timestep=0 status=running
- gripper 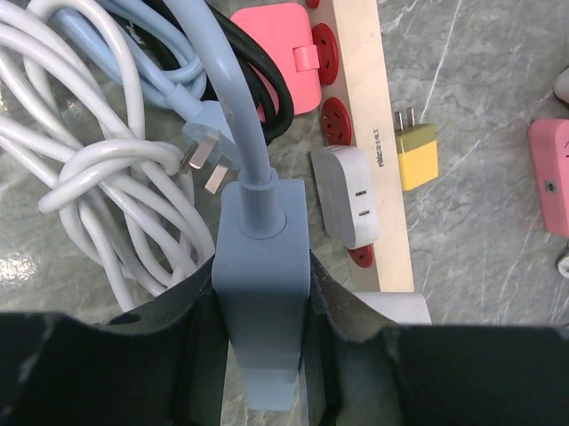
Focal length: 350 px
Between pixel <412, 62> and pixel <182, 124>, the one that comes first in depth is pixel <182, 124>.
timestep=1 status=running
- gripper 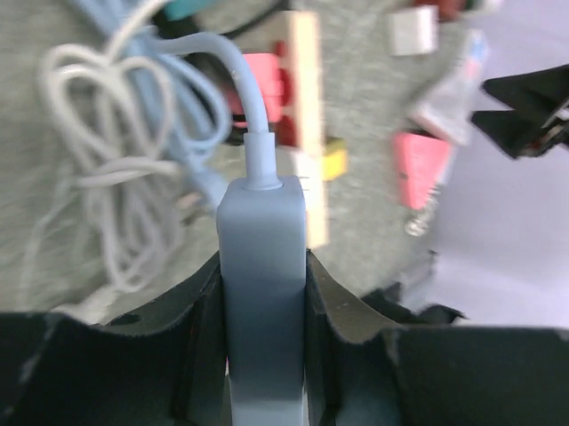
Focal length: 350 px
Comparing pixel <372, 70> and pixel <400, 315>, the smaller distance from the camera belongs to pixel <372, 70>.
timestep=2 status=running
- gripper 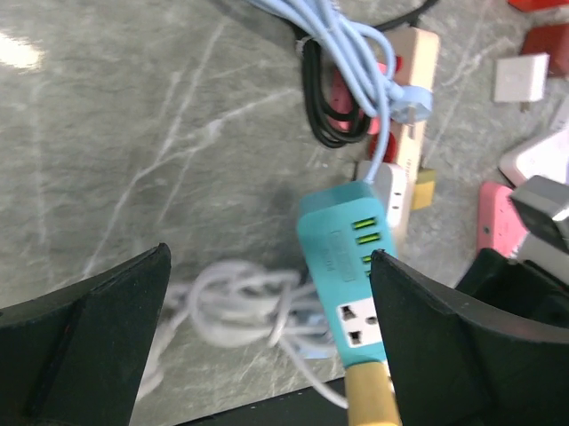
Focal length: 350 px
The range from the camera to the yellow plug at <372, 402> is 19.2 cm.
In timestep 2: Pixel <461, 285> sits 25.7 cm from the camera.
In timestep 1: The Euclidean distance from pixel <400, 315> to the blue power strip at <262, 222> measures 56.7 cm.
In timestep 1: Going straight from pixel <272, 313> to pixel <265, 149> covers 5.3 cm.
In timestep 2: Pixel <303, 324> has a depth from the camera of 30.3 cm.
